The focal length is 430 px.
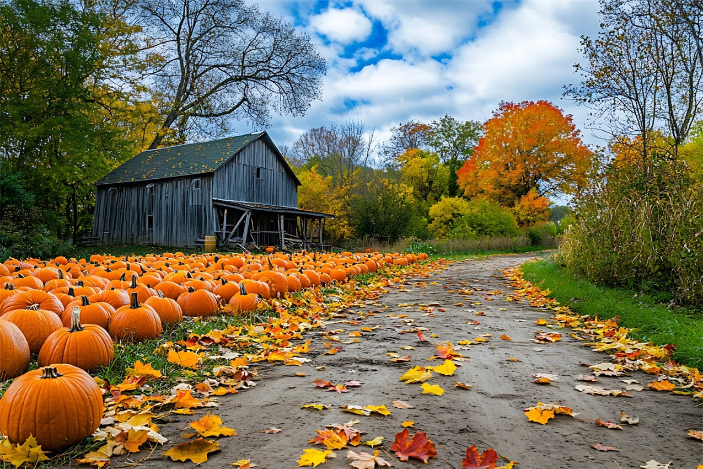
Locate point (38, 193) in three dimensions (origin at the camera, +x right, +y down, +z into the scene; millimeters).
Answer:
(-13858, -1818, 19188)

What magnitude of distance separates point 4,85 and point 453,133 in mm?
30812

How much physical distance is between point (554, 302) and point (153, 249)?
1947cm

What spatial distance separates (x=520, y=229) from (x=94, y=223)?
85.4 feet

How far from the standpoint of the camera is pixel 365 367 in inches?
135

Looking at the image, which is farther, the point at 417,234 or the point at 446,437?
the point at 417,234

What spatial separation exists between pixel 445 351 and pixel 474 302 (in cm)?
318

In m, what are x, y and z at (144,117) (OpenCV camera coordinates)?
(-11.54, -6.52, 24.14)

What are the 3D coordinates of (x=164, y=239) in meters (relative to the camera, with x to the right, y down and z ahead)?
(-9.93, 0.25, 23.03)

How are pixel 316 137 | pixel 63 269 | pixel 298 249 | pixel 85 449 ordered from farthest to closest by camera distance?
pixel 316 137 > pixel 298 249 > pixel 63 269 > pixel 85 449

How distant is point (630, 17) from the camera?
7.69 m

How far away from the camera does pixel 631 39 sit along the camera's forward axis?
7773mm

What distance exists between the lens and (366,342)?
13.9 ft

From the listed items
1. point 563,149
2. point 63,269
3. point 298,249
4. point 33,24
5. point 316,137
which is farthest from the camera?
point 316,137

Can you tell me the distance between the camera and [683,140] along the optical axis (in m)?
8.20

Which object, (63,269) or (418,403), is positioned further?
(63,269)

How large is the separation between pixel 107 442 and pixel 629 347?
406cm

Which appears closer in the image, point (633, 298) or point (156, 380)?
point (156, 380)

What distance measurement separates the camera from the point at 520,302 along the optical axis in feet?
22.5

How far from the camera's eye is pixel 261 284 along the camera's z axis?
5.83 metres

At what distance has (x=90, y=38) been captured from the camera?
59.6ft

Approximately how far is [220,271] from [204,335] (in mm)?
3241

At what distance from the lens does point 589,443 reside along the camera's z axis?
218 centimetres
